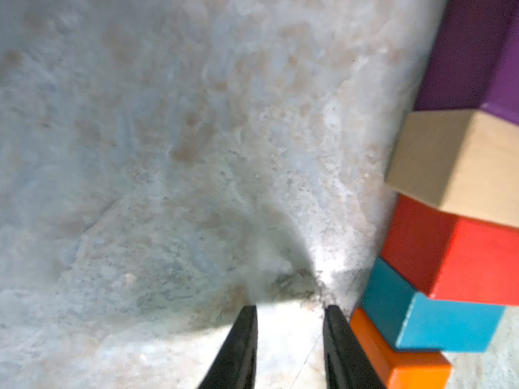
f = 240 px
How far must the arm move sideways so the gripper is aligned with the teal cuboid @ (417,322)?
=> 1.9 inches right
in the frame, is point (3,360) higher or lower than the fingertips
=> lower
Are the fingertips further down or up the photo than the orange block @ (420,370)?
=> up
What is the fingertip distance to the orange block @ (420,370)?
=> 2.1 inches
